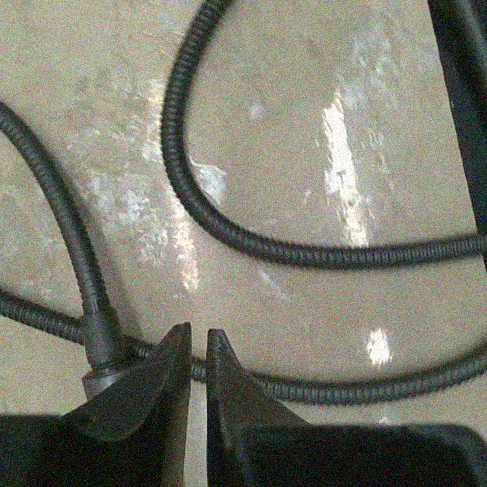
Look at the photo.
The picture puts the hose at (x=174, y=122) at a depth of 9.7in.
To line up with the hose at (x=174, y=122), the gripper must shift left.
